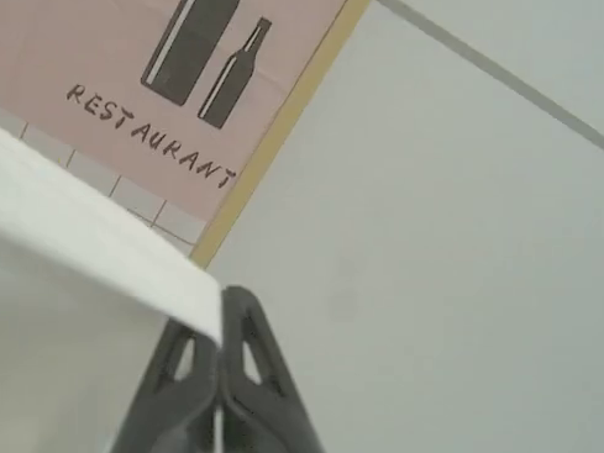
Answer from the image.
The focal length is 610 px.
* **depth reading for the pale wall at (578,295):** 85.7 cm.
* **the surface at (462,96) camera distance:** 74.2 cm.
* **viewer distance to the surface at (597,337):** 88.4 cm.
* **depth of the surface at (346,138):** 74.6 cm.
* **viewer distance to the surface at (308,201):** 76.5 cm.
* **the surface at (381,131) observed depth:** 74.9 cm.
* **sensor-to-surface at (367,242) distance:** 79.5 cm.
